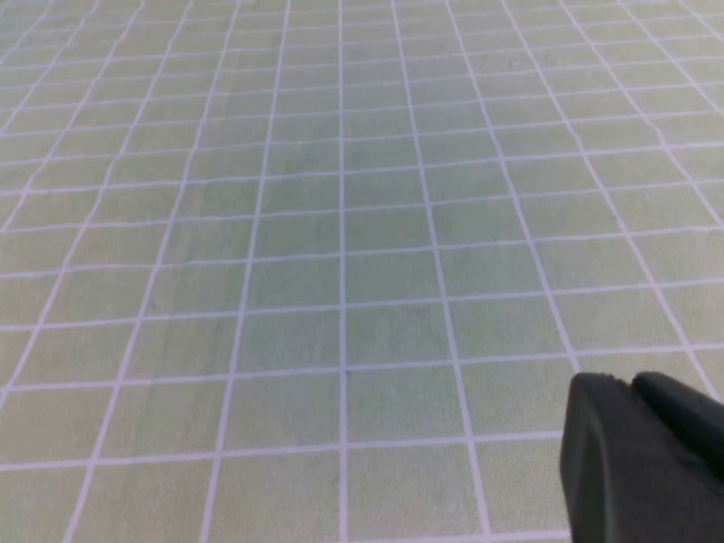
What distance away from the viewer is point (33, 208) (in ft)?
1.38

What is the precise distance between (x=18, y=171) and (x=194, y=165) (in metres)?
0.12

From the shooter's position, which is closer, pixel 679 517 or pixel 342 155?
pixel 679 517

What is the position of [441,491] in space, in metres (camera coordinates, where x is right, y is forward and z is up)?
(0.031, 0.252, -0.078)

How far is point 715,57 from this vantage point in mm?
516

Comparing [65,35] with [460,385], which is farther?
[65,35]

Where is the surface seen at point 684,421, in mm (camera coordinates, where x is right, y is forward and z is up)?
(44, 92, -19)

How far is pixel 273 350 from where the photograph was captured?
314mm

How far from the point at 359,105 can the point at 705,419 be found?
429 mm

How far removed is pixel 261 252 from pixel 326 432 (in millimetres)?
127

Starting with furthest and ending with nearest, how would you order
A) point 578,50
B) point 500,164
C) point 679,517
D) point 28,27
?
1. point 28,27
2. point 578,50
3. point 500,164
4. point 679,517

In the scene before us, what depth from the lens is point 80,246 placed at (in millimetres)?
386

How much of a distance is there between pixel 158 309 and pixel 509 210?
196 mm

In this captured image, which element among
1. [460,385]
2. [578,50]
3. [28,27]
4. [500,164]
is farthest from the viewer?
[28,27]

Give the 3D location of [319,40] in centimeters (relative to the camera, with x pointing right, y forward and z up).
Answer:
(-3.3, 59.0, 20.7)

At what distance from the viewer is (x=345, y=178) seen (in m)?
0.42

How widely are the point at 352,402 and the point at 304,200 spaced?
0.16 metres

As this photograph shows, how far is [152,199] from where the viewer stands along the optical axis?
41.7 cm

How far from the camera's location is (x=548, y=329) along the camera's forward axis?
31.2 centimetres

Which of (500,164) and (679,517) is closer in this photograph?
(679,517)

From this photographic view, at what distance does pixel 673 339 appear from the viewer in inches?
11.85

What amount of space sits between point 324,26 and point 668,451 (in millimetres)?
586

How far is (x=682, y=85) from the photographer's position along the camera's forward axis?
0.48 metres
